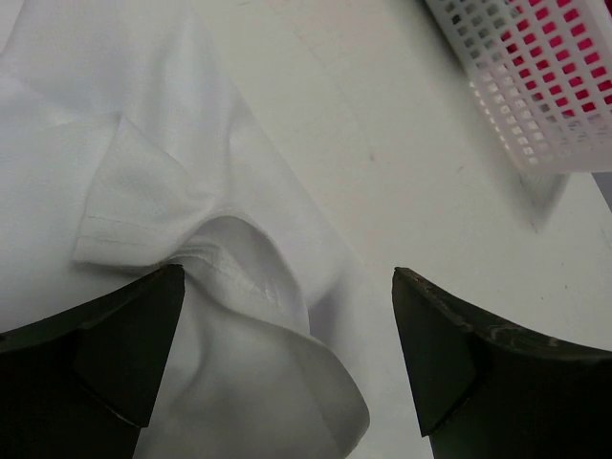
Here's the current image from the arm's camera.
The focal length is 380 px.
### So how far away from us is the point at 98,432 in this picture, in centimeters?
9.0 centimeters.

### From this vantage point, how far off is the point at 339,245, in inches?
8.1 inches.

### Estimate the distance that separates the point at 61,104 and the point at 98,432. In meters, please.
0.120 meters.

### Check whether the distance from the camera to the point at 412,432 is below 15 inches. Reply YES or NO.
YES.

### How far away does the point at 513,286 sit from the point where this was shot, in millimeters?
302 millimeters.

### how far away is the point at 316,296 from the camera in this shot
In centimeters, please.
19.0 centimeters.

